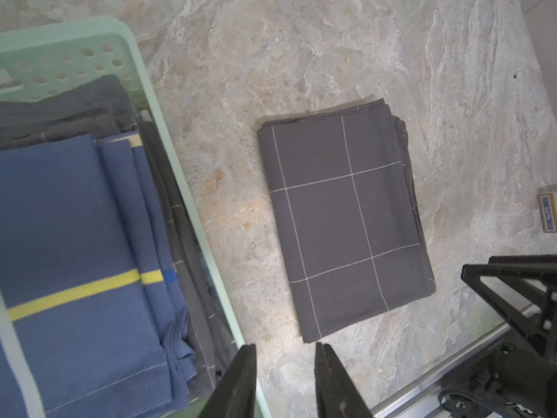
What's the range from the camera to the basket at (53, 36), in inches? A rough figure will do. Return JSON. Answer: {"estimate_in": 7}
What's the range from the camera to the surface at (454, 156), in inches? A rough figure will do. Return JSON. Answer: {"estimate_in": 12}
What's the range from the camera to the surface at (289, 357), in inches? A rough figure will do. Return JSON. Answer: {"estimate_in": 10}
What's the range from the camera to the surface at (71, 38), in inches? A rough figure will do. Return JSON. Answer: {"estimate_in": 7}
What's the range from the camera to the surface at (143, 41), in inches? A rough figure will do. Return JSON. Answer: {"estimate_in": 10}
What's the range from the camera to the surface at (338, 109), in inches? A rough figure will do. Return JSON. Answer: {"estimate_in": 12}
